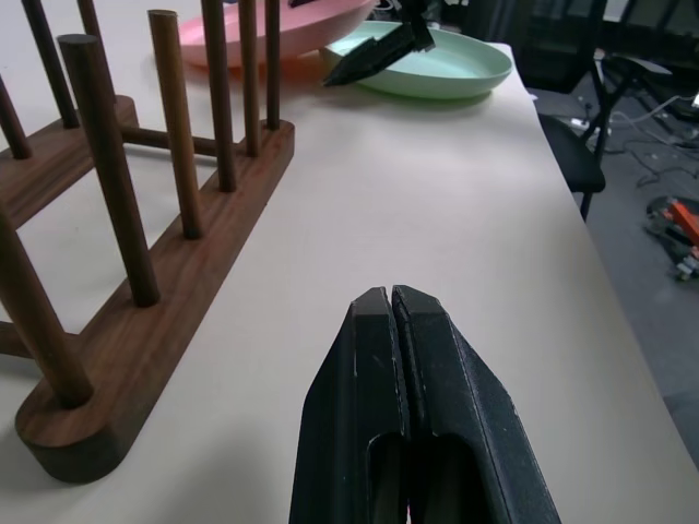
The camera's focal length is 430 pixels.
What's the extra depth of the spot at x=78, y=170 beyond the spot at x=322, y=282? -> 1.6 inches
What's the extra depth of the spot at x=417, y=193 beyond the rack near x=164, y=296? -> 4.3 inches
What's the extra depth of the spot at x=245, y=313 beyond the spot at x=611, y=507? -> 1.7 inches
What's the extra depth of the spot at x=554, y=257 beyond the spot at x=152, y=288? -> 3.2 inches
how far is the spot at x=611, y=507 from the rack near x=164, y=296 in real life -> 6.1 inches
